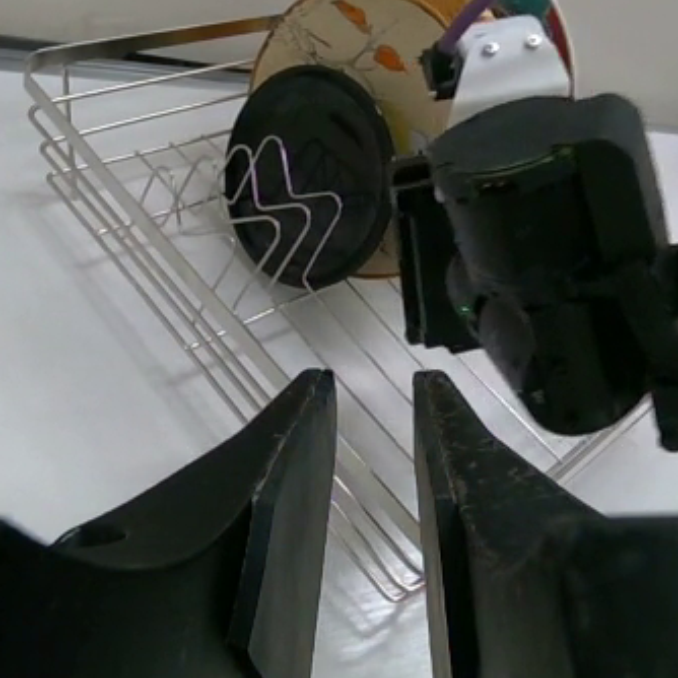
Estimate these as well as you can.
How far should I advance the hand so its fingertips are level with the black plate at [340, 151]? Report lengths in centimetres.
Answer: 32.0 cm.
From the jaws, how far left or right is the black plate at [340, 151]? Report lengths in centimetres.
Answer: 3.3 cm to the left.
